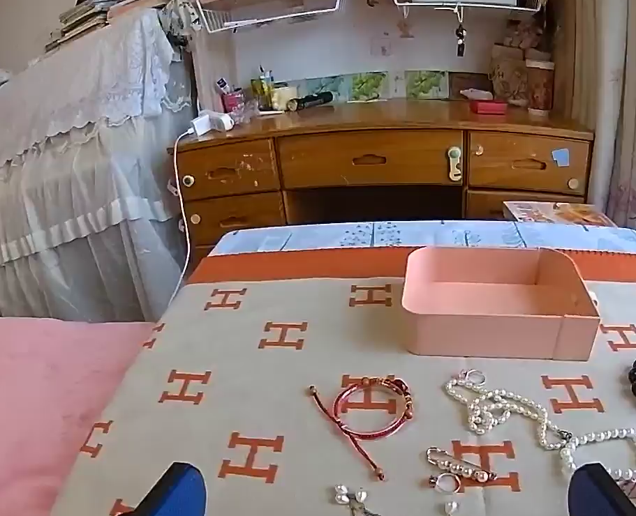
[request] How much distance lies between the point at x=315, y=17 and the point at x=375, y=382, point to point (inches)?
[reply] 52.8 in
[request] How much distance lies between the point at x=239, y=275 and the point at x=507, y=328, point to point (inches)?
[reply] 13.8 in
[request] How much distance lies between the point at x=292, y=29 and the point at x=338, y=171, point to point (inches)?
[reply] 29.0 in
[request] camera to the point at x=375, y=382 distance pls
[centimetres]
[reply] 35.1 cm
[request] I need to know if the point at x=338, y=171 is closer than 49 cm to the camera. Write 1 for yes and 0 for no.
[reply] 0
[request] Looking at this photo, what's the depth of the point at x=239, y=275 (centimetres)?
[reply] 56.4 cm
